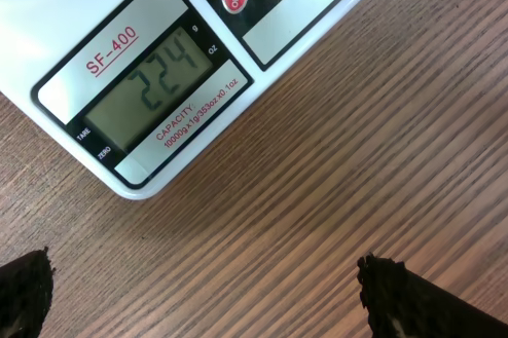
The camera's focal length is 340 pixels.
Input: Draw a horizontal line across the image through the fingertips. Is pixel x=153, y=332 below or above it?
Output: Below
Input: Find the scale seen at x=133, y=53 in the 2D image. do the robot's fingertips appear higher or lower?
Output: Lower
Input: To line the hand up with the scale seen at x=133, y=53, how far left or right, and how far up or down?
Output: Left 3.0 centimeters, up 5.1 centimeters
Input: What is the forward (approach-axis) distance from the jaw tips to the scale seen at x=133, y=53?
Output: 5.8 centimeters
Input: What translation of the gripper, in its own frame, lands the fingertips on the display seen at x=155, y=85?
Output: Left 2.3 centimeters, up 3.9 centimeters, forward 5.7 centimeters
